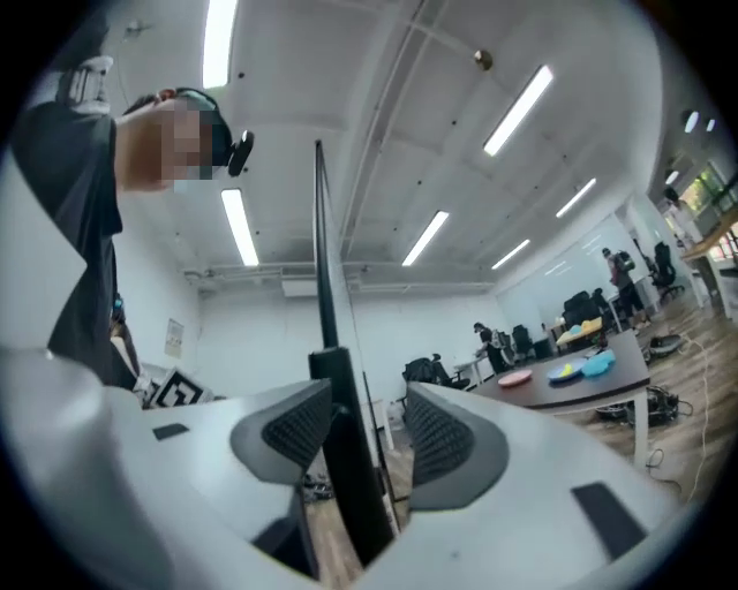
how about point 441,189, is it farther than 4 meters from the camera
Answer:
No.
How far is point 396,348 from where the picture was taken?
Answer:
3.57 meters.
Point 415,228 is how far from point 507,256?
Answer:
2.67 meters.
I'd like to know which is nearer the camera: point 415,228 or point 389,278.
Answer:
Point 415,228.
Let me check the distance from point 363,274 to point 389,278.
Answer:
0.65 meters.
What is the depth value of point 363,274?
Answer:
3.95 meters.
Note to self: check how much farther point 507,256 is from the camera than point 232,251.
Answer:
1.31 meters.
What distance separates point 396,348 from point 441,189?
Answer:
3.21 meters.
